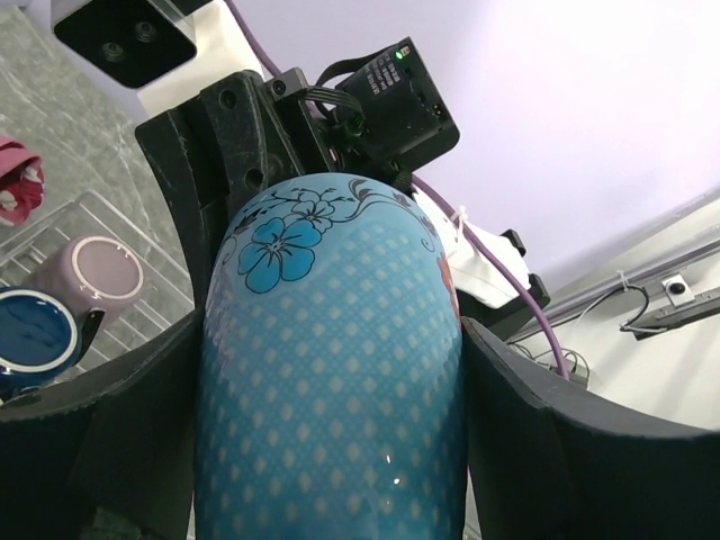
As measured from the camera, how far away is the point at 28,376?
33.0 cm

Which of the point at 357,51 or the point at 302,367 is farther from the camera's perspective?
the point at 357,51

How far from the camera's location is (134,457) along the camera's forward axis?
8.5 centimetres

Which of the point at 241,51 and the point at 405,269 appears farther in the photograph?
the point at 241,51

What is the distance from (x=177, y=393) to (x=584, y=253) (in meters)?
0.952

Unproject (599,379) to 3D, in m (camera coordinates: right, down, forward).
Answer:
(0.638, 0.283, 1.159)

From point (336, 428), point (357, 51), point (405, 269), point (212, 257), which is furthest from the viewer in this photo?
point (357, 51)

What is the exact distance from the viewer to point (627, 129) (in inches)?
29.92

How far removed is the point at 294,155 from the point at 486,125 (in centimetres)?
65.8

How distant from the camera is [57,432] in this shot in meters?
0.064

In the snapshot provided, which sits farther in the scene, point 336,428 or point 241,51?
point 241,51

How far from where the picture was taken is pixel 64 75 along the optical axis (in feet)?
2.235

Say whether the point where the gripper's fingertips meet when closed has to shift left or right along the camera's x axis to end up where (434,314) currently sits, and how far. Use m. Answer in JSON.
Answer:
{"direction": "right", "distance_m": 0.025}

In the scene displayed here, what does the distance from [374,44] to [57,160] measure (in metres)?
0.494

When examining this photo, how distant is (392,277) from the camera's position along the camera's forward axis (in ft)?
0.352

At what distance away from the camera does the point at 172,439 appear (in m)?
0.102

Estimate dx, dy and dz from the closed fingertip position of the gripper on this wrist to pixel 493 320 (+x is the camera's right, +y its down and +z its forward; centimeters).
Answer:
(15.2, 3.3, 32.7)

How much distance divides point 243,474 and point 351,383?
0.027 m

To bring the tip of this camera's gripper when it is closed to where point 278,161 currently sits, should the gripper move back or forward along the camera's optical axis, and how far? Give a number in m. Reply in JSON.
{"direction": "forward", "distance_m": 0.030}

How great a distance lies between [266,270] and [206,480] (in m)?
0.048

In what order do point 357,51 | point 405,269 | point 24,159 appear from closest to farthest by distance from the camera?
1. point 405,269
2. point 24,159
3. point 357,51

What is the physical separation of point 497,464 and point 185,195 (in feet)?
0.485

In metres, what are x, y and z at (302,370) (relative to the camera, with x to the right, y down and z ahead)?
(-0.012, 0.020, 0.091)

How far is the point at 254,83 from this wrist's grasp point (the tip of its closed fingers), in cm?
10.1

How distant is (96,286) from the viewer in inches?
15.99

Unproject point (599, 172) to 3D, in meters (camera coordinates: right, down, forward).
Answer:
(0.443, -0.185, 0.805)

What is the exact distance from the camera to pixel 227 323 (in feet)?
0.349
